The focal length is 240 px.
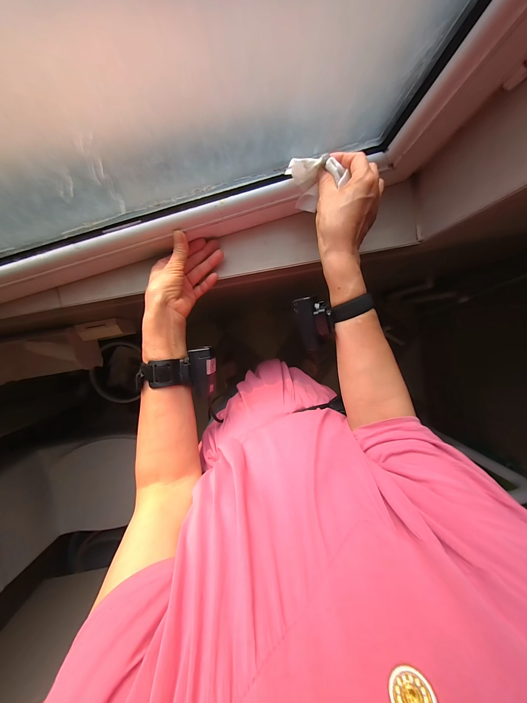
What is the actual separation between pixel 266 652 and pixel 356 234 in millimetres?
364

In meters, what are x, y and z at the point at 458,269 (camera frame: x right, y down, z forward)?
(0.790, -0.331, 0.991)

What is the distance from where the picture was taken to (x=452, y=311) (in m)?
1.053

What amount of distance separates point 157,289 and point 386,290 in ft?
4.201

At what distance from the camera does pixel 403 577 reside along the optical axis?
16.7cm

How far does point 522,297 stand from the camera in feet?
2.693

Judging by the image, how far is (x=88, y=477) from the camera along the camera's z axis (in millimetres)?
1024

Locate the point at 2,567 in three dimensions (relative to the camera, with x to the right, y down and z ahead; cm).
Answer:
(-84.4, 69.8, 78.9)

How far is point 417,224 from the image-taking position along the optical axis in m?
0.399

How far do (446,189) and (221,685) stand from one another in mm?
548

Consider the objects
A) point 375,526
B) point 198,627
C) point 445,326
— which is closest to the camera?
point 198,627

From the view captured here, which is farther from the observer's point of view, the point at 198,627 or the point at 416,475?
the point at 416,475

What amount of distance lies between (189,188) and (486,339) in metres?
1.180

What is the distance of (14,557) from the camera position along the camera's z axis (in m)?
0.814

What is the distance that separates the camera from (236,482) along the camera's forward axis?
0.830 feet

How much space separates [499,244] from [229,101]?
42.41 inches

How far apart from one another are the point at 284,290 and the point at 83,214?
3.025 ft

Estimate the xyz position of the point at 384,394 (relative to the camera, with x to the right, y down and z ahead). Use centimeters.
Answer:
(14.0, 5.0, 28.1)

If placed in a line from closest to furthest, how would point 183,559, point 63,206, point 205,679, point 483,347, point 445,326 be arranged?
point 205,679 < point 183,559 < point 63,206 < point 483,347 < point 445,326

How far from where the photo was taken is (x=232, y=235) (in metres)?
0.389

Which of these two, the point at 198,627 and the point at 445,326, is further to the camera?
the point at 445,326

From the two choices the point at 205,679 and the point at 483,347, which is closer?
the point at 205,679

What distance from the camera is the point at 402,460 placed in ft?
0.798
